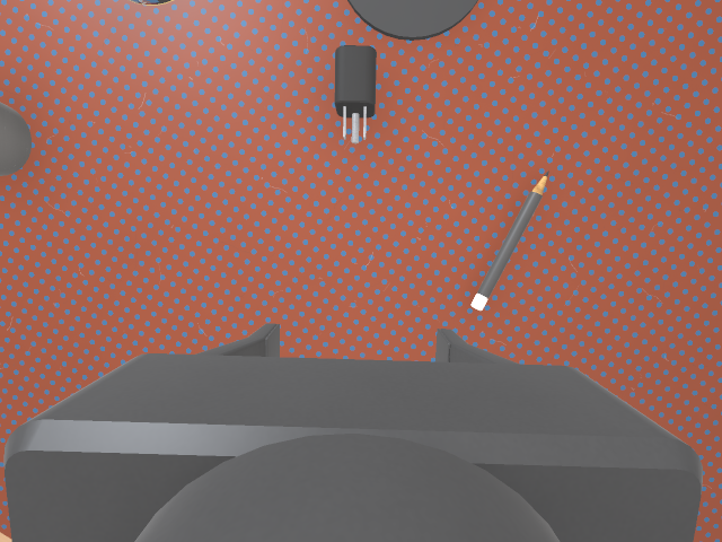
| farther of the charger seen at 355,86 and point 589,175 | Point 589,175 |
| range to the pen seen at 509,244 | 9.7 in |
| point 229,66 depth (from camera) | 9.7 in |
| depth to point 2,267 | 10.3 in |
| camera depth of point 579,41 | 9.4 in |
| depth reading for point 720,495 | 10.6 in |
